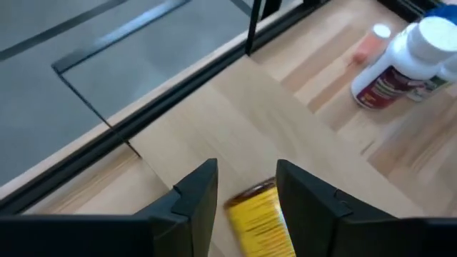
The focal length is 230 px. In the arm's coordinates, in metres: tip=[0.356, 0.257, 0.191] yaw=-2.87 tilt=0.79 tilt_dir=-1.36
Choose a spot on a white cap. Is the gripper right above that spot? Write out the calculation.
White cap: pixel (432, 36)
Where the gripper would land: (231, 207)
Offset right in the image ≈ 0.211 m
Offset up in the image ≈ 0.166 m
Image right, in the arm's axes = (cos(yaw), sin(yaw)) = (cos(-2.87), sin(-2.87)) = (-0.963, -0.268)
Image up, in the arm's axes = (-sin(yaw), cos(yaw)) = (0.268, -0.963)
Move = offset right · image right + offset up · image up = 0.211 · (-0.963, -0.268) + 0.166 · (0.268, -0.963) = (-0.159, -0.216) m
New position = tip + move = (0.356, 0.257) + (-0.159, -0.216) = (0.197, 0.041) m
Distance to move = √((-0.159)² + (-0.216)²) = 0.268 m
Lined up (within 0.02 m)? 0.268 ≥ 0.02, so no
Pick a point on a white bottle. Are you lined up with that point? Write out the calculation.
White bottle: pixel (407, 65)
Where the gripper would land: (231, 207)
Offset right in the image ≈ 0.205 m
Offset up in the image ≈ 0.156 m
Image right, in the arm's axes = (cos(yaw), sin(yaw)) = (cos(-2.87), sin(-2.87)) = (-0.963, -0.268)
Image up, in the arm's axes = (-sin(yaw), cos(yaw)) = (0.268, -0.963)
Move = offset right · image right + offset up · image up = 0.205 · (-0.963, -0.268) + 0.156 · (0.268, -0.963) = (-0.156, -0.205) m
New position = tip + move = (0.356, 0.257) + (-0.156, -0.205) = (0.200, 0.052) m
Distance to move = √((-0.156)² + (-0.205)²) = 0.258 m
Lined up (within 0.02 m)? 0.258 ≥ 0.02, so no
